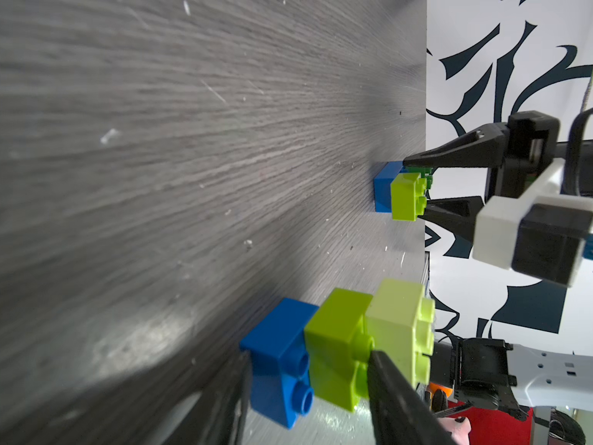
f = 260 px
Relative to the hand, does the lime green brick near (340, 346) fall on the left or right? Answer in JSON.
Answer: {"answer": "right"}
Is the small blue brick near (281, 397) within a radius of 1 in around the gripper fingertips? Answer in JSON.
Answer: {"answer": true}
